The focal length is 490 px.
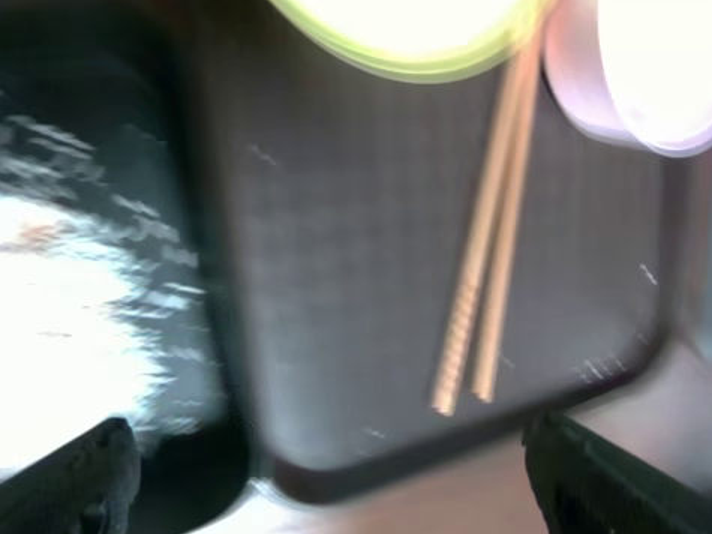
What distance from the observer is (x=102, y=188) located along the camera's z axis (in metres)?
0.182

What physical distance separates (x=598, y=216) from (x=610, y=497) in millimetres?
265

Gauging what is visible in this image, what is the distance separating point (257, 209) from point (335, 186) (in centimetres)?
3.8

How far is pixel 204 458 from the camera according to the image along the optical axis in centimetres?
21.4

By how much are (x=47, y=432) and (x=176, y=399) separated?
51 mm

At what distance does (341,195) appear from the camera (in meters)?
0.227

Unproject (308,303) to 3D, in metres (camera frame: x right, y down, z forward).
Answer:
(-0.023, 0.017, 0.228)

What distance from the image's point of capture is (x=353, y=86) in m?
0.221

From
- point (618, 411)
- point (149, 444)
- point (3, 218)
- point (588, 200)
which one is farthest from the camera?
point (618, 411)

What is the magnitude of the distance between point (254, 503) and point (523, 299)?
0.183 metres

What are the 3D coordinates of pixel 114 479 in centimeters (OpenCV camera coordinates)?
(-4.3, 3.8, 8.4)

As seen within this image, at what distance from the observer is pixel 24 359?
0.178 m

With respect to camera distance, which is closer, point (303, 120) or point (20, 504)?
point (20, 504)

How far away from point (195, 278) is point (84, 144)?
6.7 centimetres

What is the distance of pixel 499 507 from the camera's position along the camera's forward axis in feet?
1.010

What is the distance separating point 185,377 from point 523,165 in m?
0.205

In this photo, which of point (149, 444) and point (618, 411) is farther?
point (618, 411)

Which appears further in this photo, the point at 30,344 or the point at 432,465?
the point at 432,465

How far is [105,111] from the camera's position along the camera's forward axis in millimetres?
179

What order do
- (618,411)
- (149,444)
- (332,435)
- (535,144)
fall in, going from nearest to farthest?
(149,444) < (332,435) < (535,144) < (618,411)

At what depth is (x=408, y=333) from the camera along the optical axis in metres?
0.256

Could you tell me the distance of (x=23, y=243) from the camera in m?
0.173

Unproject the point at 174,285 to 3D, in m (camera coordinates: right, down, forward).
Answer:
(-0.076, 0.008, 0.201)
